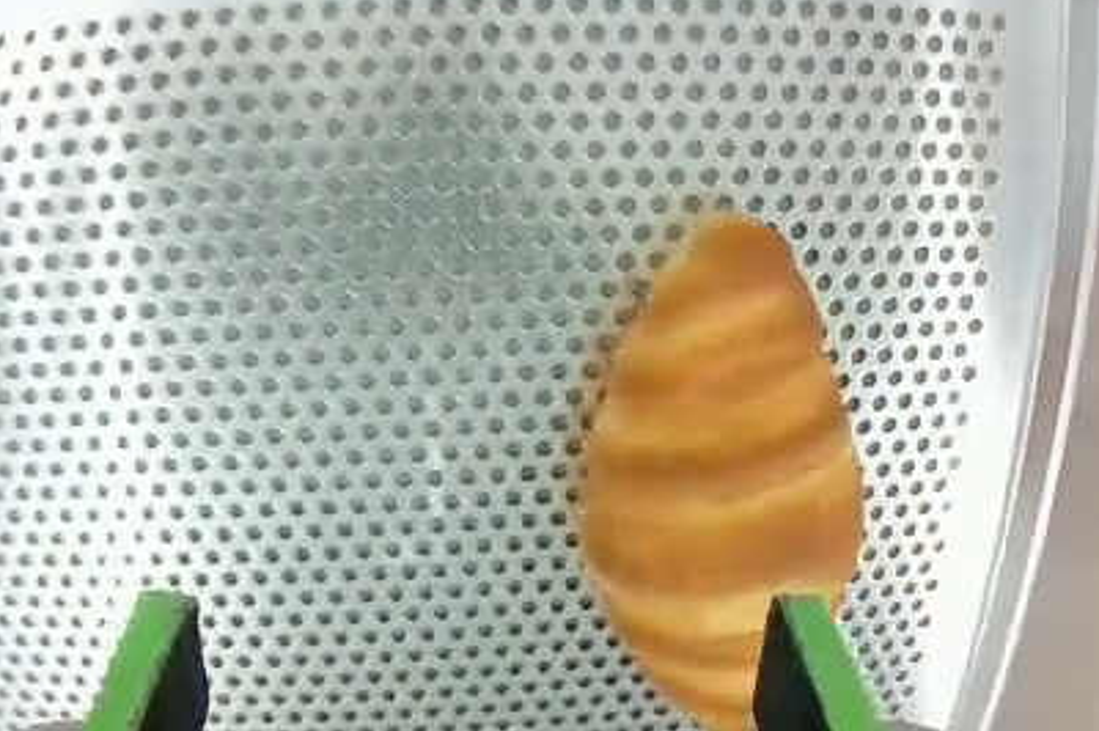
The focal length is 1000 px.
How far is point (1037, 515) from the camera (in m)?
0.265
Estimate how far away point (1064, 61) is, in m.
0.232
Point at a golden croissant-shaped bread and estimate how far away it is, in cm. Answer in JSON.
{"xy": [726, 482], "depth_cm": 21.5}
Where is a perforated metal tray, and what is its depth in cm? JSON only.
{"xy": [207, 245], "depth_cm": 23.7}
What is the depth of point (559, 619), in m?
0.272
